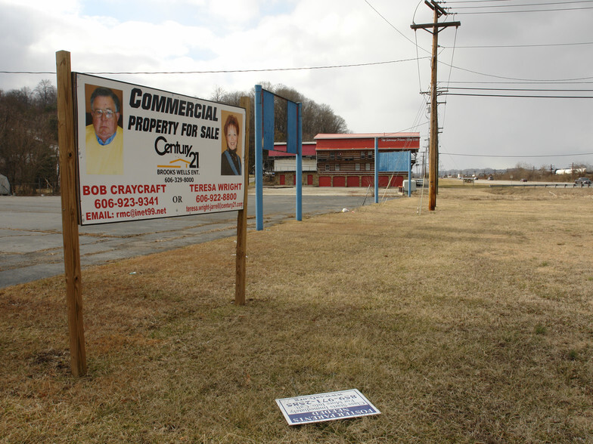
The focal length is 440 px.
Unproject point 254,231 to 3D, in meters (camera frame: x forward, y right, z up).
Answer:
(13.01, -1.24, -0.28)

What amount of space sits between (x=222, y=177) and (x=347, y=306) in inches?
84.5

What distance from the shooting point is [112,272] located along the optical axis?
23.4 feet

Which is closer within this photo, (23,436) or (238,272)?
(23,436)

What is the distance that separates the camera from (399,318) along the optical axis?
4844 mm

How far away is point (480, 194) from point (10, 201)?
1705 inches

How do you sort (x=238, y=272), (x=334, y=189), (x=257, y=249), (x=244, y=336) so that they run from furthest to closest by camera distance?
(x=334, y=189) > (x=257, y=249) > (x=238, y=272) > (x=244, y=336)

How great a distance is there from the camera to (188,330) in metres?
4.47

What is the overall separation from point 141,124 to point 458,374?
343cm

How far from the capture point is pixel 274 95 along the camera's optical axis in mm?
14042

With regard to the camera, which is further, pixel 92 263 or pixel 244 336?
pixel 92 263

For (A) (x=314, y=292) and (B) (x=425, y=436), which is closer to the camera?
(B) (x=425, y=436)

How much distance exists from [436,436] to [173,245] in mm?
8541

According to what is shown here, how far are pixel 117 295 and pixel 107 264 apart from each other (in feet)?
7.78

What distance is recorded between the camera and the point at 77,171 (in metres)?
3.37

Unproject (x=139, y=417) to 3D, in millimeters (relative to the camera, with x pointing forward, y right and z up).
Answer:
(2812, -1000, -1251)

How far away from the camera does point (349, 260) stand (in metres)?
8.32

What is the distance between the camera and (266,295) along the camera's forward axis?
583 centimetres

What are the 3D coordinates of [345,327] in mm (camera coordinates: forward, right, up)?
(4553, 509, -1100)

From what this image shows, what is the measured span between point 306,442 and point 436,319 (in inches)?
105

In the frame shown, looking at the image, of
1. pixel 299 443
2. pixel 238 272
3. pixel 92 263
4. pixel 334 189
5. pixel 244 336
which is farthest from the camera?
pixel 334 189

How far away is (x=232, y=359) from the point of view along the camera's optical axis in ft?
12.2

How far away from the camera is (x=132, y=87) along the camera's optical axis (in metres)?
3.80
